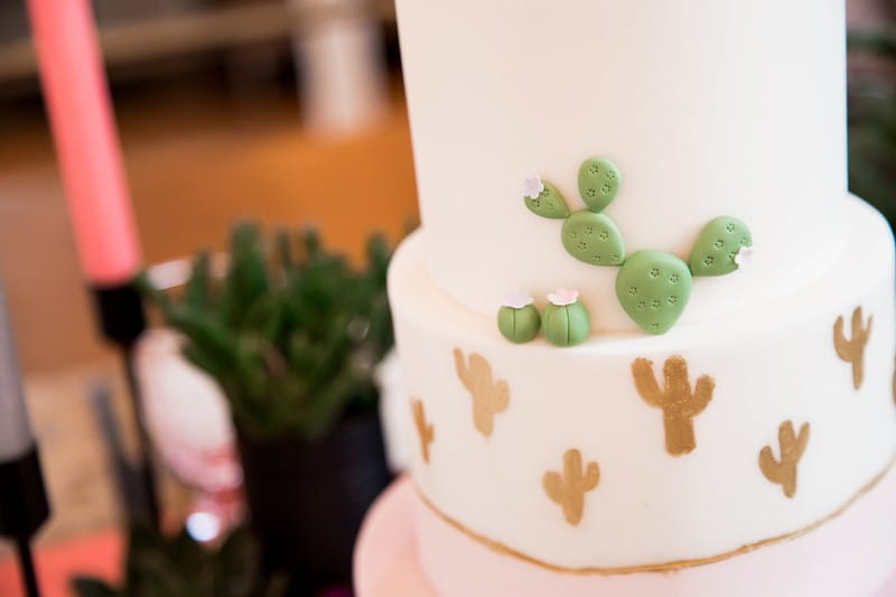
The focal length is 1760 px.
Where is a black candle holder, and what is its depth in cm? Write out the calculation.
Pixel: (126, 336)
Edges: (114, 287), (157, 529)
Size in pixels = √((157 - 114)² + (529 - 287)²) = 246 px
Physical size ≈ 11.9 cm
Depth = focal length · physical size / size in pixels = 1760 · 11.9 / 246 = 85.1 cm
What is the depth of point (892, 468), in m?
0.652
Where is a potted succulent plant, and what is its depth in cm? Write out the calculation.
Pixel: (297, 385)
Edges: (257, 227), (330, 580)
Size in pixels = √((330 - 257)² + (580 - 227)²) = 360 px
Physical size ≈ 16.4 cm
Depth = focal length · physical size / size in pixels = 1760 · 16.4 / 360 = 80.2 cm
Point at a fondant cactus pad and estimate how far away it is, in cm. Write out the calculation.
Pixel: (654, 289)
Edges: (650, 251), (658, 333)
Size in pixels = √((658 - 650)² + (333 - 251)²) = 82 px
Physical size ≈ 2.8 cm
Depth = focal length · physical size / size in pixels = 1760 · 2.8 / 82 = 60.1 cm
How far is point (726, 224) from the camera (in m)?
0.589
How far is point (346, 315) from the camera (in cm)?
80.0
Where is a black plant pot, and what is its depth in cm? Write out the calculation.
Pixel: (314, 497)
Edges: (289, 591), (345, 419)
Size in pixels = √((345 - 289)² + (591 - 419)²) = 181 px
Physical size ≈ 8.3 cm
Depth = focal length · physical size / size in pixels = 1760 · 8.3 / 181 = 80.7 cm
